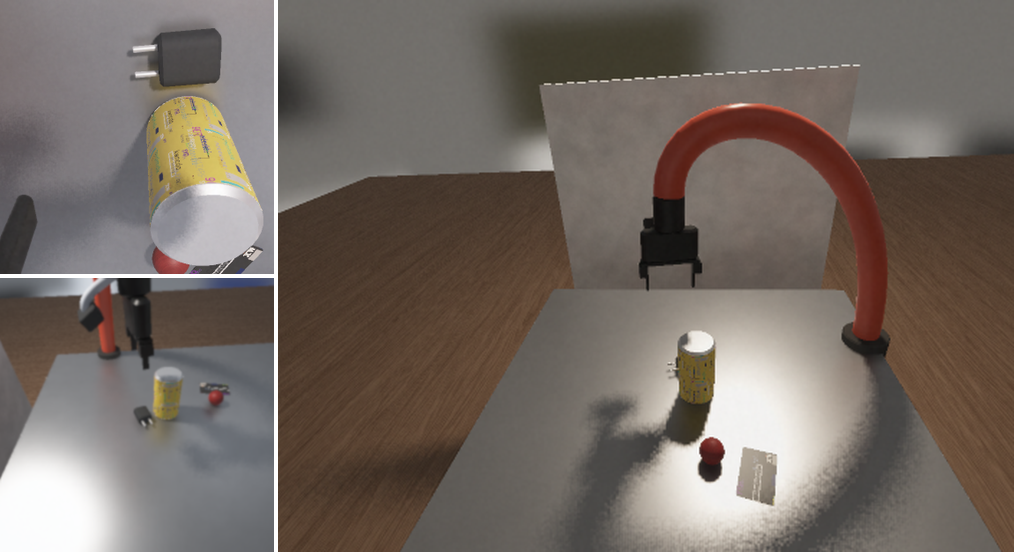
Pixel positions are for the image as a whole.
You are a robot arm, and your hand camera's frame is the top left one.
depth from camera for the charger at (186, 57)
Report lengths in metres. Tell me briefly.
0.251 m from the camera.
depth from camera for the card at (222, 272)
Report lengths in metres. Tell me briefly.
0.403 m from the camera.
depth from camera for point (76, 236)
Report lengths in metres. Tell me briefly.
0.374 m from the camera.
